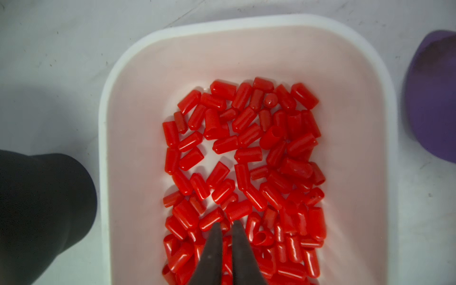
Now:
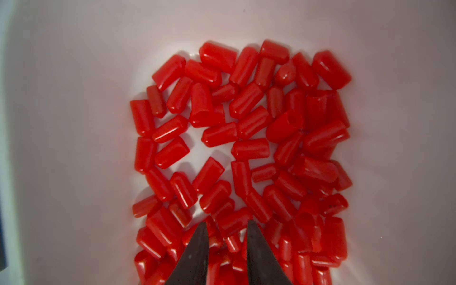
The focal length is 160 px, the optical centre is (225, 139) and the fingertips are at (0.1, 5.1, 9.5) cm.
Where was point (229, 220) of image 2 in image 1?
[234, 209]
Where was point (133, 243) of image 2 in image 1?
[162, 228]
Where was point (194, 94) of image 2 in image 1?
[207, 116]
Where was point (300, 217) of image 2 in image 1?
[288, 207]
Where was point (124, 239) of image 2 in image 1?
[156, 225]
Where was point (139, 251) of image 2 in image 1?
[167, 234]
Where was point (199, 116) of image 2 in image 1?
[210, 131]
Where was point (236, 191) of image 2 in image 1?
[239, 186]
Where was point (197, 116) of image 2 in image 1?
[209, 132]
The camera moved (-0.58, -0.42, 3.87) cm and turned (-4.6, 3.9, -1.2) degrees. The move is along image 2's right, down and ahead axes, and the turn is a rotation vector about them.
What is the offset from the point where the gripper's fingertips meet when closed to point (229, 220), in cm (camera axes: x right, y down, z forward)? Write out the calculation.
Same point in image 1: (234, 209)
Lens distortion: small
Corrected for the turn = (234, 209) rotated by (4.6, -3.9, 1.2) degrees = (222, 194)
Parallax in y = 194 - 220 = -26 px
Pixels from centre = 194 - 139 = 55 px
Depth = (focal length · move down - pixels from centre · move ahead) / parallax = (160 · (-0.42) - 55 · 3.87) / (-26) = (-67.2 - 212.85) / (-26) = -280.05 / (-26) = 10.8 cm
Right of the camera ≈ 0.3 cm
Down from the camera ≈ 5.1 cm
Offset = (right, down, depth) - fingertips = (0.3, 5.1, 10.8) - (0.1, 5.1, 9.5) = (0.2, 0.0, 1.3) cm
Between the fingers? maybe
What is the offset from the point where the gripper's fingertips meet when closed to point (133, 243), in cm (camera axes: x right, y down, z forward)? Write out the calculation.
Same point in image 1: (162, 228)
Lens distortion: small
Corrected for the turn = (162, 228) rotated by (4.6, -3.9, 1.2) degrees = (150, 213)
Parallax in y = 213 - 243 = -30 px
Pixels from centre = 213 - 139 = 74 px
Depth = (focal length · move down - pixels from centre · move ahead) / parallax = (160 · (-0.42) - 74 · 3.87) / (-30) = (-67.2 - 286.38) / (-30) = -353.58 / (-30) = 11.8 cm
Right of the camera ≈ -6.8 cm
Down from the camera ≈ 7.2 cm
Offset = (right, down, depth) - fingertips = (-6.8, 7.2, 11.8) - (0.1, 5.1, 9.5) = (-6.9, 2.1, 2.3) cm
Between the fingers? no
